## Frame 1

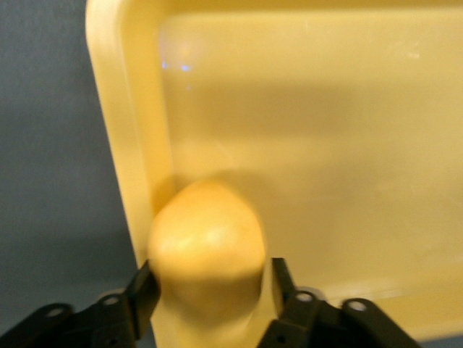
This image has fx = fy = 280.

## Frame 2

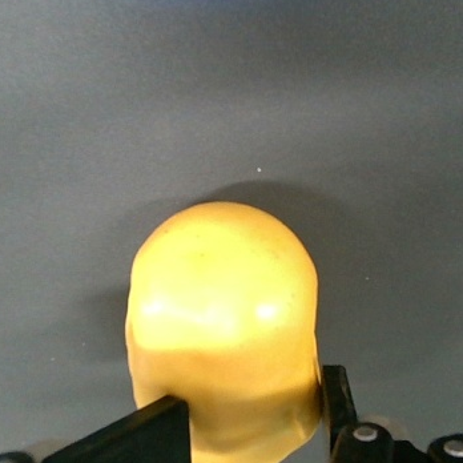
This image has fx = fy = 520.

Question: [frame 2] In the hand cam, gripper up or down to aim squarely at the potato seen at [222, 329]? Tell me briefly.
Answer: Up in the wrist-cam view.

